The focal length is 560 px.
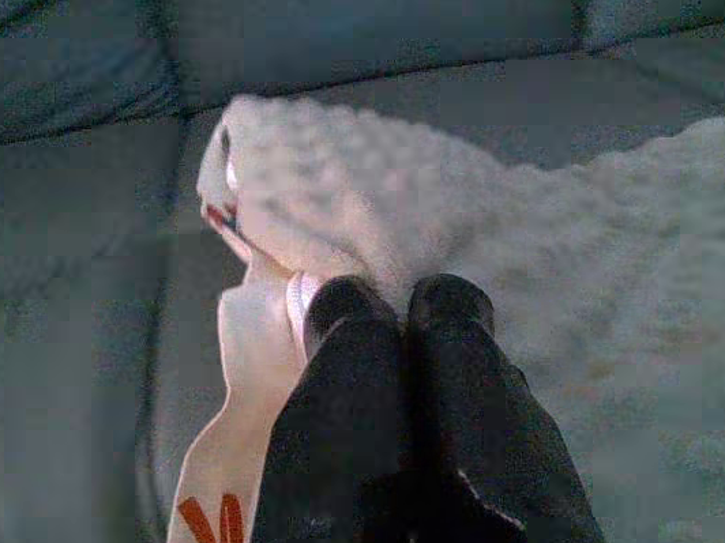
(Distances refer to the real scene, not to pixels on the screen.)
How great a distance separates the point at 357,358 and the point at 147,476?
0.289 meters

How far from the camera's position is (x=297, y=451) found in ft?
0.197

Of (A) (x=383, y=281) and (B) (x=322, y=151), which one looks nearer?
(A) (x=383, y=281)

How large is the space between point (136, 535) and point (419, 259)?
28.6 centimetres

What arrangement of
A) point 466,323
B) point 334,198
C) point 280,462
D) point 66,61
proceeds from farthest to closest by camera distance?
point 66,61, point 334,198, point 466,323, point 280,462

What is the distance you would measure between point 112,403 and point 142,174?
0.306 metres

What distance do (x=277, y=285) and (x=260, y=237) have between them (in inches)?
0.51

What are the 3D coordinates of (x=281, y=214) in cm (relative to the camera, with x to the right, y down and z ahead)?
(-1.9, -1.3, 12.9)

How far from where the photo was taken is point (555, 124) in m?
0.558

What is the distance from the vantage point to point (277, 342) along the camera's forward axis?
0.116 m

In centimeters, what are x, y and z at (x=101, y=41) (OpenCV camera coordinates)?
(-31.1, -27.5, 65.7)

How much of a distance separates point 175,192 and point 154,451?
0.967ft

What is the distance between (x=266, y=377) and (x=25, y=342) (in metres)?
0.340

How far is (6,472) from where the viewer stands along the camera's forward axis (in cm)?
31.4

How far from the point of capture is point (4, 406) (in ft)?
1.107

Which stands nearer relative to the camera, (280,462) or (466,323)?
(280,462)

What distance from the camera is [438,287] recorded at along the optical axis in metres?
0.096

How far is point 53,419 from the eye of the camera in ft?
1.075

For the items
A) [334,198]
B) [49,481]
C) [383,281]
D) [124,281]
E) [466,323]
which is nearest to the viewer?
[466,323]

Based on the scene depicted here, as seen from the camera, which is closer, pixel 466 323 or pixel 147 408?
pixel 466 323

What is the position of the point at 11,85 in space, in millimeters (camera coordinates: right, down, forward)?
(-406, -217, 636)

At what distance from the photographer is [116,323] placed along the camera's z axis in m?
0.387

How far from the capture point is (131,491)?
309 millimetres
